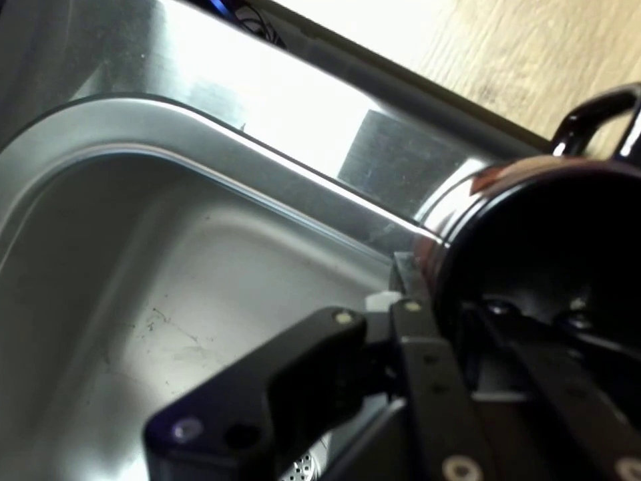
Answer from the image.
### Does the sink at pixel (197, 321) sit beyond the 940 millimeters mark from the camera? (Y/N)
N

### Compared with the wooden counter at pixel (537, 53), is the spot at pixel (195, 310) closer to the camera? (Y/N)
N

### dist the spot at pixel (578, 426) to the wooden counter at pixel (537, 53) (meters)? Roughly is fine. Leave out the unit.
0.20

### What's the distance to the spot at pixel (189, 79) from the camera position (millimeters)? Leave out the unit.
263

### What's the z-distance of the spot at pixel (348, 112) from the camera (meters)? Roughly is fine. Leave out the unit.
0.25

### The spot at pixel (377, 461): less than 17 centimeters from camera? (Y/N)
Y

